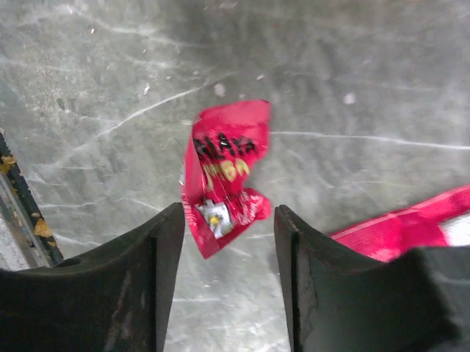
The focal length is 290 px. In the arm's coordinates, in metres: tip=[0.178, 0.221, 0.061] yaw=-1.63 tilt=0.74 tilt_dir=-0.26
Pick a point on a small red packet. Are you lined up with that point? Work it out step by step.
Small red packet: pixel (221, 180)
Going straight down, the gripper lands at: (231, 201)
Offset right in the image ≈ -0.005 m
Offset up in the image ≈ 0.012 m
Image right, in the arm's axes = (cos(yaw), sin(yaw)) = (cos(-1.63), sin(-1.63)) = (-0.059, -0.998)
Image up, in the arm's axes = (-sin(yaw), cos(yaw)) = (0.998, -0.059)
Move = offset right * image right + offset up * image up = -0.005 * (-0.059, -0.998) + 0.012 * (0.998, -0.059) = (0.012, 0.004) m
New position = tip + move = (0.178, 0.221) + (0.012, 0.004) = (0.190, 0.225) m
Length of the move = sqrt(0.012^2 + 0.004^2) = 0.013 m
Lined up (within 0.02 m)? 0.013 < 0.02, so yes
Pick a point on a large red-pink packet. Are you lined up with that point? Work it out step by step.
Large red-pink packet: pixel (411, 224)
Going straight down, the gripper lands at: (231, 201)
Offset right in the image ≈ 0.132 m
Offset up in the image ≈ -0.028 m
Image right, in the arm's axes = (cos(yaw), sin(yaw)) = (cos(-1.63), sin(-1.63)) = (-0.059, -0.998)
Image up, in the arm's axes = (-sin(yaw), cos(yaw)) = (0.998, -0.059)
Move = offset right * image right + offset up * image up = 0.132 * (-0.059, -0.998) + (-0.028) * (0.998, -0.059) = (-0.036, -0.130) m
New position = tip + move = (0.178, 0.221) + (-0.036, -0.130) = (0.142, 0.091) m
Length of the move = sqrt((-0.036)^2 + (-0.130)^2) = 0.135 m
Lined up (within 0.02 m)? 0.135 >= 0.02, so no
